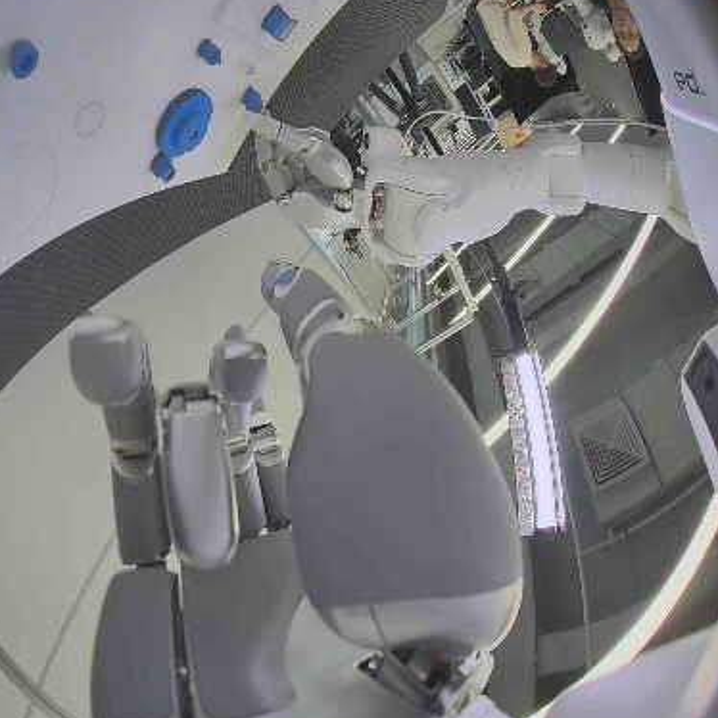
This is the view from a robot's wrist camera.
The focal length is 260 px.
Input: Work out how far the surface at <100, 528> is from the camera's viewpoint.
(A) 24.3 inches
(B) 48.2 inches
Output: A
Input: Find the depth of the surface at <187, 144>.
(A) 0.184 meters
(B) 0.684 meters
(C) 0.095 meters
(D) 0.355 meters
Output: A
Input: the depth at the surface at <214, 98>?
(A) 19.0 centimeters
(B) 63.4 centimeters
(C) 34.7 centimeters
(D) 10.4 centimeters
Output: A
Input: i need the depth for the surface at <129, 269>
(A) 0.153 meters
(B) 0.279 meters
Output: B
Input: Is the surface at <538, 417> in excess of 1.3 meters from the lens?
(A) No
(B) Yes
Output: A
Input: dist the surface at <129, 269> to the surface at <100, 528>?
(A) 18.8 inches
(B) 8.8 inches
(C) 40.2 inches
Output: C
